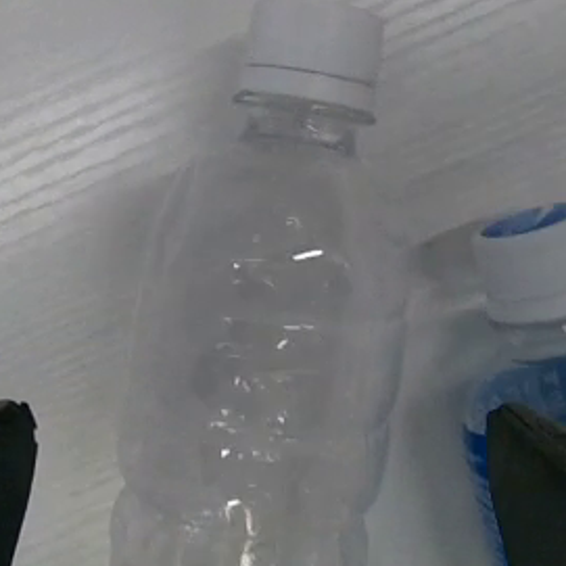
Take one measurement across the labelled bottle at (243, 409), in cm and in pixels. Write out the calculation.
True span ~ 7.5 cm
Edges: (128, 392), (386, 432)
Span in pixels = sqrt((386 - 128)**2 + (432 - 392)**2) = 261 px
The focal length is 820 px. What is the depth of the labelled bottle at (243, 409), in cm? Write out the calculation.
Depth = focal length * true span / span in pixels = 820 * 7.5 / 261 = 23.6 cm
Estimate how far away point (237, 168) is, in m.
0.207
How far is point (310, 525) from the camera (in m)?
0.242
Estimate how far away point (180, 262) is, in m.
0.215
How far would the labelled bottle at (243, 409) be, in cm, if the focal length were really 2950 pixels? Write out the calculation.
Depth = focal length * true span / span in pixels = 2950 * 7.5 / 261 = 84.8 cm
